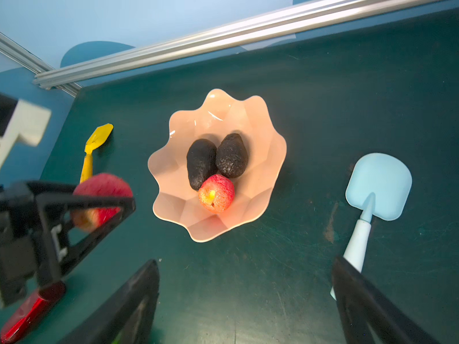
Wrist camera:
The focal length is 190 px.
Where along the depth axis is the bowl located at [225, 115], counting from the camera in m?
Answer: 0.375 metres
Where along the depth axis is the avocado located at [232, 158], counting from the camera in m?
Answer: 0.331 metres
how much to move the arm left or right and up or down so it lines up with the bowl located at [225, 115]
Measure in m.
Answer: 0.031 metres left, then 0.006 metres up
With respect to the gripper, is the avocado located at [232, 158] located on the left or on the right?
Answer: left
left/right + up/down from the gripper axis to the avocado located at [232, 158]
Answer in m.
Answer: 0.015 metres left, then 0.046 metres down
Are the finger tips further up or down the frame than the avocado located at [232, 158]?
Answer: down
